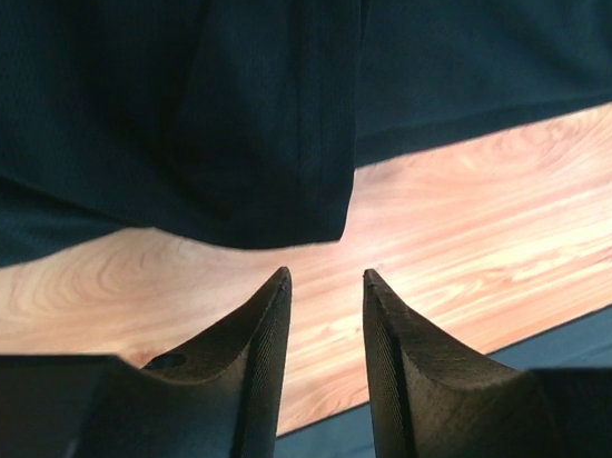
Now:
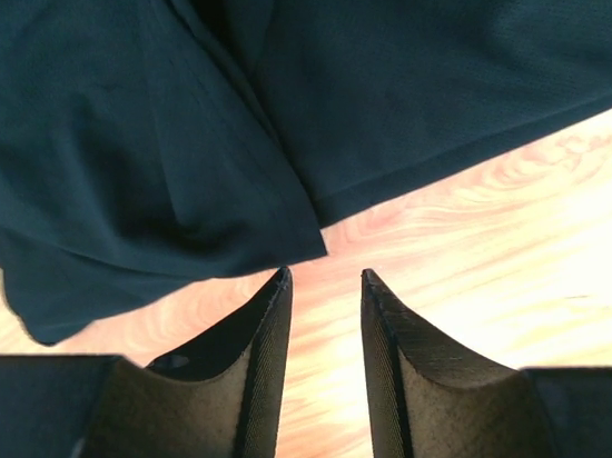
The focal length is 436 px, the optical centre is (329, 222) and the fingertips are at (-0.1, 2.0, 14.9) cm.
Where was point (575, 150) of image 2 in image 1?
[554, 137]
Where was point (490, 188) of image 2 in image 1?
[484, 159]
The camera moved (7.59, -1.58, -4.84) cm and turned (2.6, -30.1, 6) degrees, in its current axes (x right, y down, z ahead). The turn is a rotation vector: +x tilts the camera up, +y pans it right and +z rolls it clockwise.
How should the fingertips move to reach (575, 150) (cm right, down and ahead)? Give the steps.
Same point in image 1: (554, 137)
Lens distortion: small
Corrected for the turn = (554, 137) rotated by (-2.6, 30.1, -6) degrees = (982, 57)
Parallax in x = 982 - 575 = 407 px
Pixels from centre = 982 - 329 = 653 px
Depth = (focal length * move right - pixels from centre * move ahead) / parallax = (436 * 7.59 - 653 * (-4.84)) / 407 = (3309.24 - (-3160.52)) / 407 = 6469.76 / 407 = 15.9 cm
Right of the camera = (x - centre x) * depth / focal length = (575 - 329) * 15.9 / 436 = 9.0 cm
Down from the camera = (y - centre y) * depth / focal length = (150 - 222) * 15.9 / 436 = -2.6 cm
From the fingertips = (right, down, depth) - fingertips = (9.0, -2.6, 15.9) - (-0.1, 2.0, 14.9) = (9.1, -4.6, 1.0) cm
Between the fingers? no
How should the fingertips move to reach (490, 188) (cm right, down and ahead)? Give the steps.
Same point in image 1: (484, 159)
Lens distortion: small
Corrected for the turn = (484, 159) rotated by (-2.6, 30.1, -6) degrees = (826, 118)
Parallax in x = 826 - 490 = 336 px
Pixels from centre = 826 - 329 = 497 px
Depth = (focal length * move right - pixels from centre * move ahead) / parallax = (436 * 7.59 - 497 * (-4.84)) / 336 = (3309.24 - (-2405.48)) / 336 = 5714.72 / 336 = 17.0 cm
Right of the camera = (x - centre x) * depth / focal length = (490 - 329) * 17.0 / 436 = 6.3 cm
Down from the camera = (y - centre y) * depth / focal length = (188 - 222) * 17.0 / 436 = -1.3 cm
From the fingertips = (right, down, depth) - fingertips = (6.3, -1.3, 17.0) - (-0.1, 2.0, 14.9) = (6.4, -3.3, 2.1) cm
Between the fingers? no
